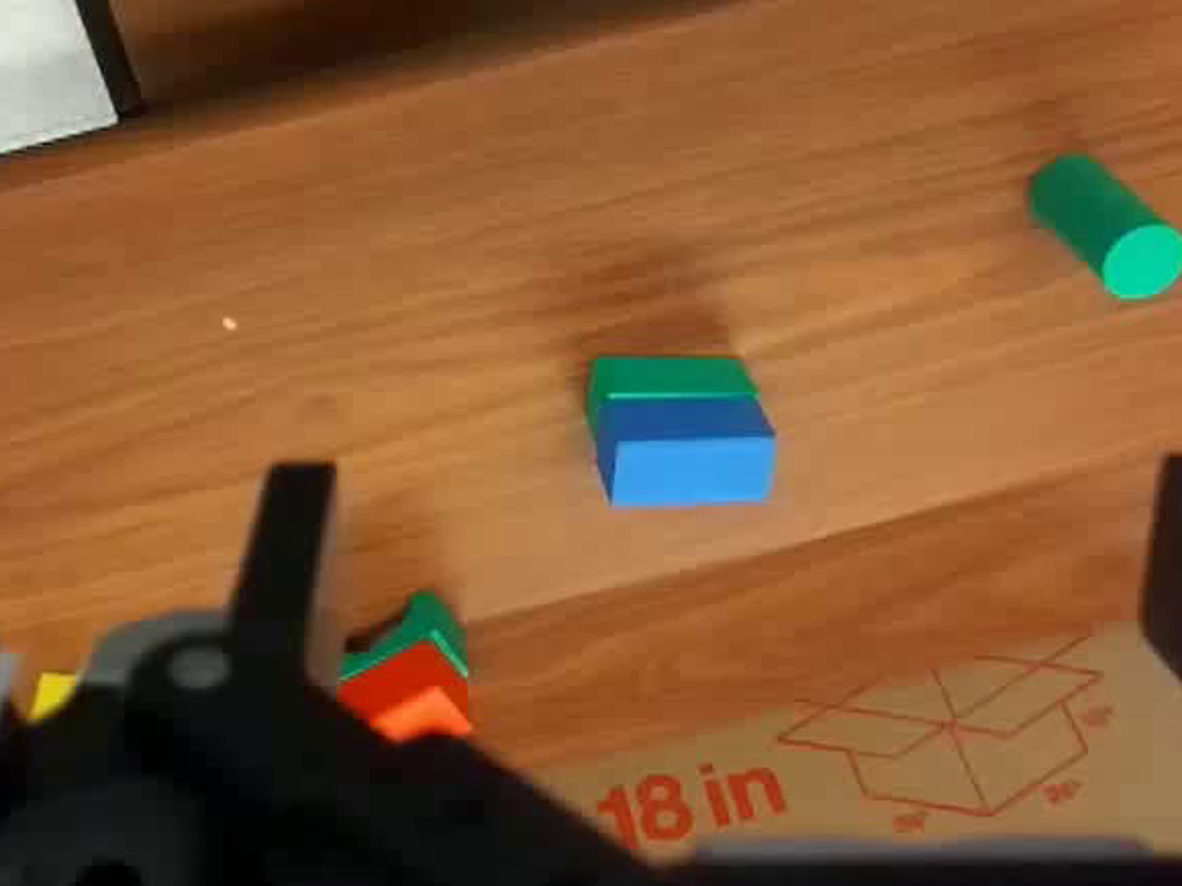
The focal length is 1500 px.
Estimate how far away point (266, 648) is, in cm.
12.0
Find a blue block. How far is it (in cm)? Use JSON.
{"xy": [686, 448], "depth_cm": 55.5}
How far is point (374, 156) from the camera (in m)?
0.535
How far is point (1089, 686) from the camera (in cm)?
67.2
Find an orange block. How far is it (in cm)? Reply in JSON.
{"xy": [405, 693], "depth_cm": 61.6}
